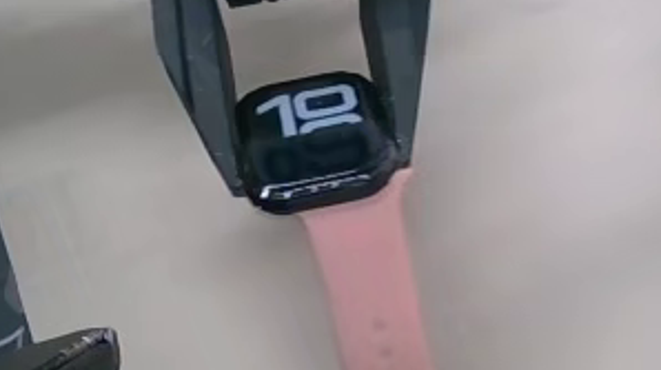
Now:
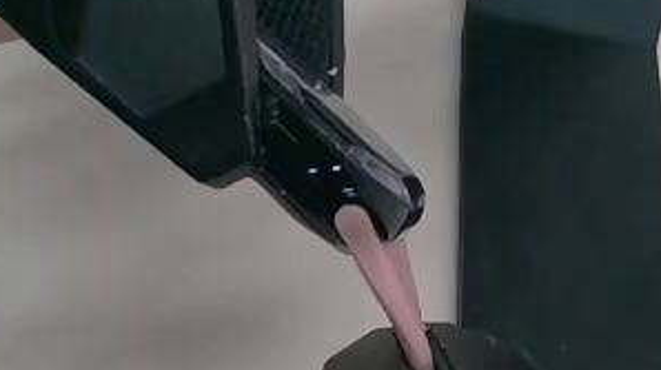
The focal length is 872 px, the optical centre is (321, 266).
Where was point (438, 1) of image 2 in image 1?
out of view
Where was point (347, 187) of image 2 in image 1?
moved
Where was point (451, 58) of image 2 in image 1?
out of view
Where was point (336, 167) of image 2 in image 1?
moved
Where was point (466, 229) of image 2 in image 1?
out of view
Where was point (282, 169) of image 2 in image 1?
moved
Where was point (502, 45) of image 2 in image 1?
out of view
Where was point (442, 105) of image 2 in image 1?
out of view
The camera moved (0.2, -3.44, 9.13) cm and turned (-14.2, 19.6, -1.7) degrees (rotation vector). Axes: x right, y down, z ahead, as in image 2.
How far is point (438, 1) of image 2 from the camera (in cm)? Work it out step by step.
In image 1: out of view, so can't triangulate
Depth ≈ 22.1 cm
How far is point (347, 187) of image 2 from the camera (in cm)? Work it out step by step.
In image 1: it moved, so can't triangulate
Depth ≈ 9.3 cm
